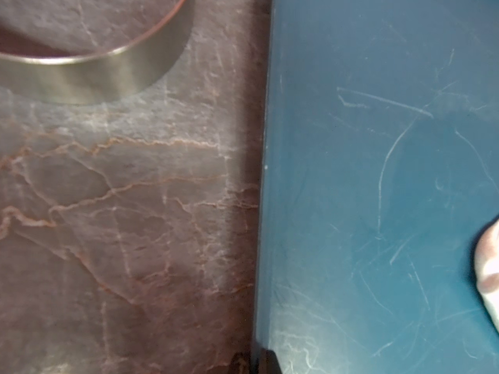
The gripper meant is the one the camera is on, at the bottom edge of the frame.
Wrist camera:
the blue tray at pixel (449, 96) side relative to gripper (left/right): right
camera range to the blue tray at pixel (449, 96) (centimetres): 12.1
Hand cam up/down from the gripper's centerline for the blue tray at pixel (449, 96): up
